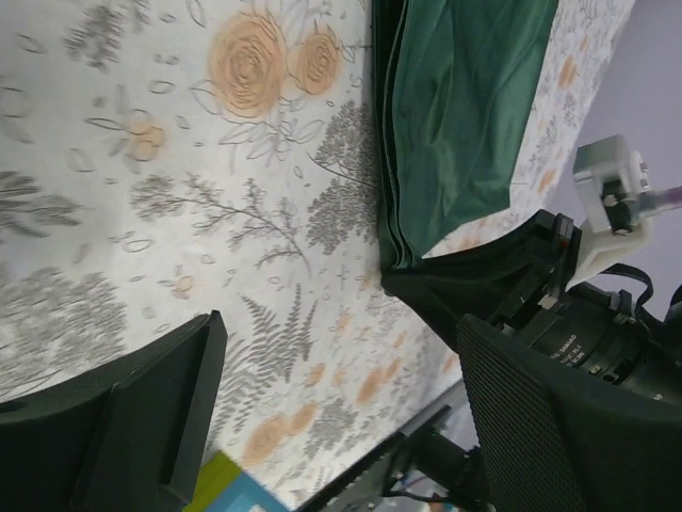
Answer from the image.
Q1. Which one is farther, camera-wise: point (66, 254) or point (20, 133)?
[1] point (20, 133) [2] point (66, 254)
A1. 2

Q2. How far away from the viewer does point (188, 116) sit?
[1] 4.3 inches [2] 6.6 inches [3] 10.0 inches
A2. 2

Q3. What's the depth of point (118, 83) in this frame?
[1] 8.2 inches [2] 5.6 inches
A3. 2

